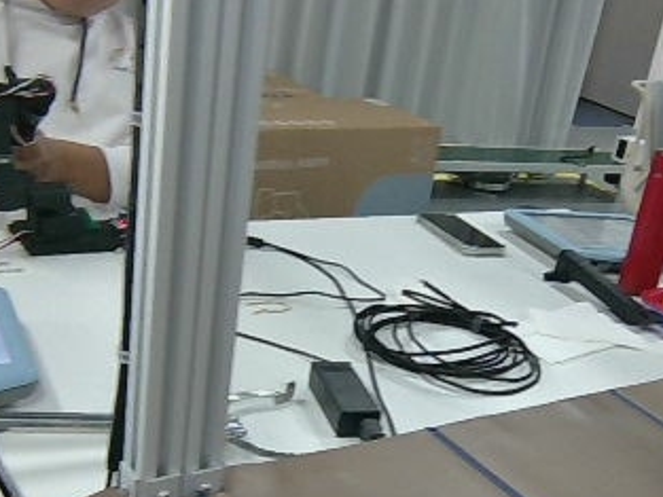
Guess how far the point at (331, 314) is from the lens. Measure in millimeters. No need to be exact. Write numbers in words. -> one thousand one hundred thirty-five millimetres
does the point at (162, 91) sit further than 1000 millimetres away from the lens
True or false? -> false
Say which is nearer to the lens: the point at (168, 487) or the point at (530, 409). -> the point at (168, 487)
